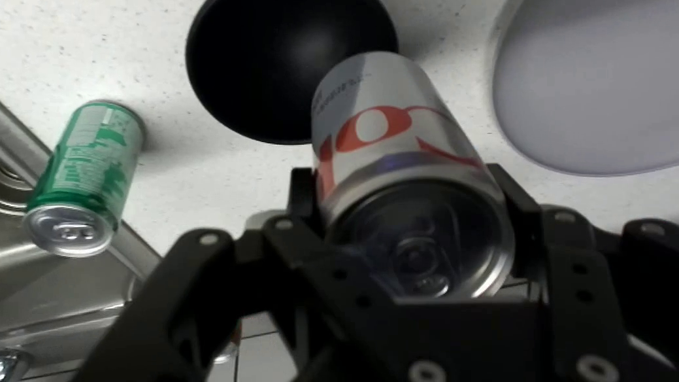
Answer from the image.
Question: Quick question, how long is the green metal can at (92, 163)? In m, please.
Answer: 0.114 meters

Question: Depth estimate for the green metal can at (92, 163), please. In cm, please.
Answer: 31.5 centimeters

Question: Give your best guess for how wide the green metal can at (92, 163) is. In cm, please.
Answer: 5.5 centimeters

